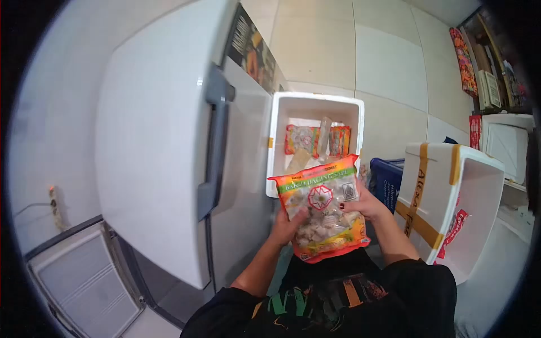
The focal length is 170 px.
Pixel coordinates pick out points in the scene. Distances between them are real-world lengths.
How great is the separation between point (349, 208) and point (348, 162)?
3.56 inches

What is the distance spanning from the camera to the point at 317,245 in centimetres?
34.4

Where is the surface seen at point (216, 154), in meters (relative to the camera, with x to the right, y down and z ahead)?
(-0.111, -0.034, 0.322)

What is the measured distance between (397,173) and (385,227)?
1.760 ft

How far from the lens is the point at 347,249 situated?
332 mm

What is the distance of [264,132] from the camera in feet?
2.621

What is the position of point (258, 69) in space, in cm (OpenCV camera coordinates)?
(-5.6, -35.7, 52.6)

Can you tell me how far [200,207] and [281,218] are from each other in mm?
178

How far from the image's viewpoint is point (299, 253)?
35.8cm

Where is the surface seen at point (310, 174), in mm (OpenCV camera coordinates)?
(70, 4, 333)

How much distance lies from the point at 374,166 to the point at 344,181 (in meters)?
0.824

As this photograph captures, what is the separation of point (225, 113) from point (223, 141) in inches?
2.18

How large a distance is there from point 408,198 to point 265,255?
0.527m

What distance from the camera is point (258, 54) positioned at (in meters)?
0.501

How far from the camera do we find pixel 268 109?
0.779m

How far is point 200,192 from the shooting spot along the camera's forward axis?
0.341m

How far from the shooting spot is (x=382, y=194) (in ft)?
2.747

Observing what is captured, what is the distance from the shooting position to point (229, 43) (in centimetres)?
32.7
